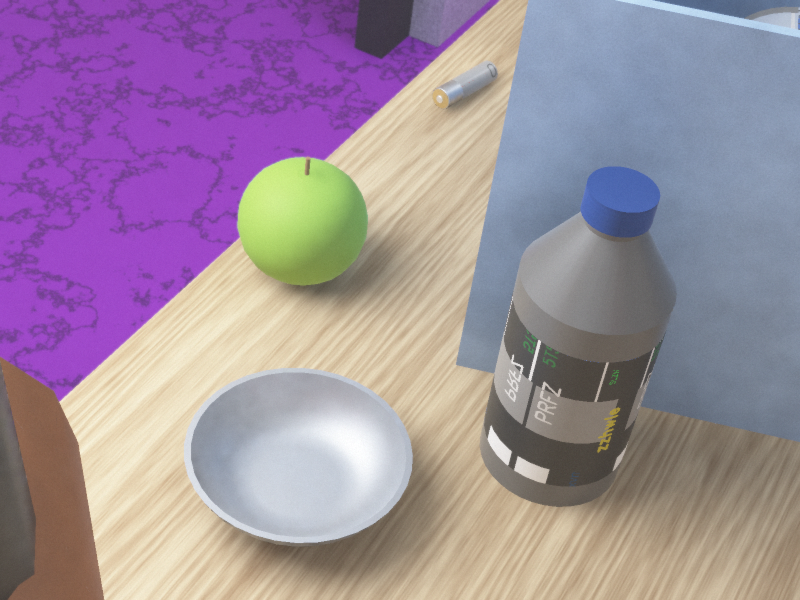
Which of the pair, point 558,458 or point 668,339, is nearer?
point 558,458

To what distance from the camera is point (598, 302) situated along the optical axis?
0.552 m

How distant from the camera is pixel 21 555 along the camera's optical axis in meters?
0.316

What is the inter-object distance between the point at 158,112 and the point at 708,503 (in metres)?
1.780

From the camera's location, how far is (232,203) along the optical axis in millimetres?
2129

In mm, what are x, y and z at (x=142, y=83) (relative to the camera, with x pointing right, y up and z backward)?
(-445, 374, -2339)

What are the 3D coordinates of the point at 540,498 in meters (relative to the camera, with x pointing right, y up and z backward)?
(0.065, -0.092, -0.628)

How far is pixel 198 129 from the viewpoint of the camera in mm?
2260

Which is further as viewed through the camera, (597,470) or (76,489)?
(597,470)

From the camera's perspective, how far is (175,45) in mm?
2436

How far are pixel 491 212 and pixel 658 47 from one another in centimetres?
11.5

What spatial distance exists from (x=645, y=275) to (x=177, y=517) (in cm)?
23.1

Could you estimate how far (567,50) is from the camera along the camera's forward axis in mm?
559

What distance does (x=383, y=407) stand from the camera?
630 millimetres

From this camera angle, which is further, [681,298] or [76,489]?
[681,298]

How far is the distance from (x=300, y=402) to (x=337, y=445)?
0.090 feet

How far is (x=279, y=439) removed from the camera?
63.6 centimetres
